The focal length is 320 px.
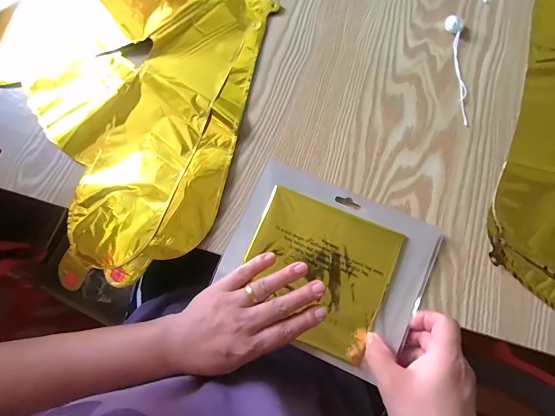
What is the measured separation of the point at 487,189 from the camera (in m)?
0.341

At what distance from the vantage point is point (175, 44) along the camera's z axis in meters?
0.382

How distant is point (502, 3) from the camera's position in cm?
39.6

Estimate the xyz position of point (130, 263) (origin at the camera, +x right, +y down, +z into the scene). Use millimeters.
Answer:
(-150, 57, 326)

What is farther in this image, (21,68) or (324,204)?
(21,68)

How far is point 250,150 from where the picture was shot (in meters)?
0.360

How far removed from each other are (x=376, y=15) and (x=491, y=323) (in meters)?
0.376

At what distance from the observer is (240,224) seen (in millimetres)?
338

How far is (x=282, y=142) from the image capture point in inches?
14.27

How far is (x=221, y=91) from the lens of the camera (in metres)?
0.374

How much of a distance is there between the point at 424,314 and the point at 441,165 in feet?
0.524

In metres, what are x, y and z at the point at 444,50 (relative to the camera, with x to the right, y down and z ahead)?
(0.201, -0.191, 0.382)

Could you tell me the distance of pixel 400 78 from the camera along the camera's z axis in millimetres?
375

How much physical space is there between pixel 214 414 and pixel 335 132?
0.966 feet

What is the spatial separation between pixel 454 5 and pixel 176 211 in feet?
1.386

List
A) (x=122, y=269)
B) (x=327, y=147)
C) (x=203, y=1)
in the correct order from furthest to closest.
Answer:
(x=203, y=1) → (x=327, y=147) → (x=122, y=269)

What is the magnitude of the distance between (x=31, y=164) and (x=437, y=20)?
1.690 feet

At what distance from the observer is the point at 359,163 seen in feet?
1.157

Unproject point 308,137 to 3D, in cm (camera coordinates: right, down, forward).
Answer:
(3.6, -8.1, 36.2)

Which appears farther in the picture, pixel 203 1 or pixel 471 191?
pixel 203 1

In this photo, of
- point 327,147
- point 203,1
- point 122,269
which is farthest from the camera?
point 203,1

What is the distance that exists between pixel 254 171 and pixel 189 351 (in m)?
0.189

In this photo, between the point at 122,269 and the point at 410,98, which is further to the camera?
the point at 410,98
